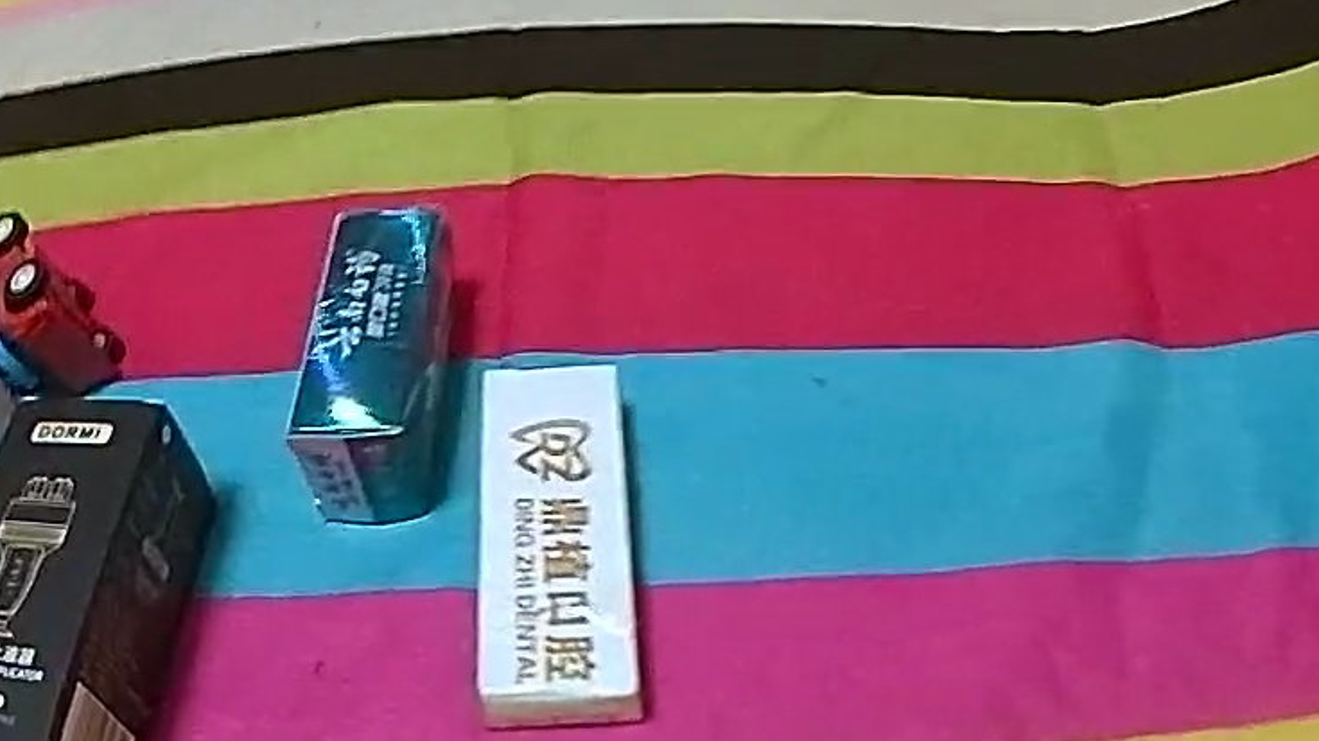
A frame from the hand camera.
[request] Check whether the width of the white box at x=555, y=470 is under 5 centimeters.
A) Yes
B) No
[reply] A)
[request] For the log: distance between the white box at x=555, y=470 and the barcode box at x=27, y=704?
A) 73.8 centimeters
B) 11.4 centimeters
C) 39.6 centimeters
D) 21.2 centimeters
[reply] B)
